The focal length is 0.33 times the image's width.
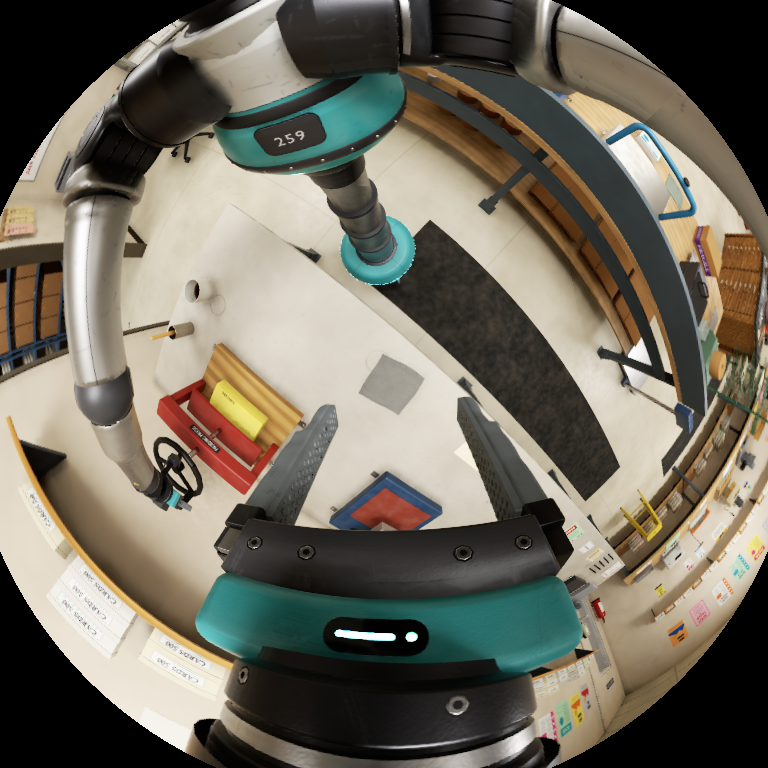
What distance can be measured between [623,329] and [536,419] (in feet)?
3.196

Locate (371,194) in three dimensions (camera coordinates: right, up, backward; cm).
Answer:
(-2.8, 42.4, -45.4)

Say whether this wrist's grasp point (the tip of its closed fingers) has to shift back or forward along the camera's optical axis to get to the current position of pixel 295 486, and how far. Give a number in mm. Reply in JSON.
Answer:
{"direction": "back", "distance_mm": 71}

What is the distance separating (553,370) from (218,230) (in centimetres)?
209.5

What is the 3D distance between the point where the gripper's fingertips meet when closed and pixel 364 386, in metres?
0.615

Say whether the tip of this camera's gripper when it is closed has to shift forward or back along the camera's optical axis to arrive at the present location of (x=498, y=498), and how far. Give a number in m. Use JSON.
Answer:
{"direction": "back", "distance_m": 0.085}

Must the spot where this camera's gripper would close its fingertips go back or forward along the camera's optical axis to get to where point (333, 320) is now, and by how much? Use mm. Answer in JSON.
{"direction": "forward", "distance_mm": 555}

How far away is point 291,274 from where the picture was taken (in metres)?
0.681

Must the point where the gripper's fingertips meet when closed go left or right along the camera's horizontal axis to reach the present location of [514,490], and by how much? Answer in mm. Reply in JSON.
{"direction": "right", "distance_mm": 38}

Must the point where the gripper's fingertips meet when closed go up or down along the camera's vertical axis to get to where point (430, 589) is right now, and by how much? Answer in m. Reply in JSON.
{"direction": "down", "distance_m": 0.023}

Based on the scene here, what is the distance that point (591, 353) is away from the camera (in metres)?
1.499

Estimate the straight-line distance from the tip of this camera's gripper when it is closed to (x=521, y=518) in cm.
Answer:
11.9

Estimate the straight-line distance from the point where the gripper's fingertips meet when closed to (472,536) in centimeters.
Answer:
11.8

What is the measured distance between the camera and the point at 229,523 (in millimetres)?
65

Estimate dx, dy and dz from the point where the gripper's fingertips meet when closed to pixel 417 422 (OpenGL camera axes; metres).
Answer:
(0.101, -0.107, -0.646)

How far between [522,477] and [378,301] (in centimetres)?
153.7

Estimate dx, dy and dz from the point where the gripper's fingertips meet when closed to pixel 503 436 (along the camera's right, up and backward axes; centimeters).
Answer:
(4.8, -0.6, 5.8)

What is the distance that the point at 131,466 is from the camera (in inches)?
8.85

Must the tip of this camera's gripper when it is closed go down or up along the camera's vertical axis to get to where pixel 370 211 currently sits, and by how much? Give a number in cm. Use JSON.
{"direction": "up", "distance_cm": 42.1}

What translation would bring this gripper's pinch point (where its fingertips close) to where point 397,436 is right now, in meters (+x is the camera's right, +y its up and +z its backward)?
(0.037, -0.157, -0.667)
